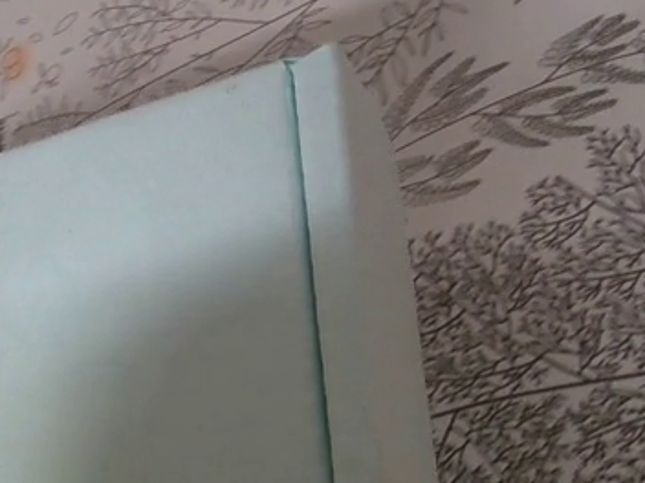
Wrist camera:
depth of the point at (158, 302)
(in centimetres) Return JSON. Answer: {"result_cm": 9.5}
please estimate depth for the point at (66, 266)
(in centimetres) Return JSON. Answer: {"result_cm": 10.2}
Camera distance of the point at (306, 262)? (in centimetres) Return JSON. Answer: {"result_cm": 9.0}
Taking the point at (169, 107) as the closer one, how much farther is the point at (506, 236)? (in centimetres) Return JSON. Answer: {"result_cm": 5.9}
How far are the point at (306, 401) and the point at (66, 266) from each other? (in centimetres) Return JSON. Answer: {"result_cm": 4.2}
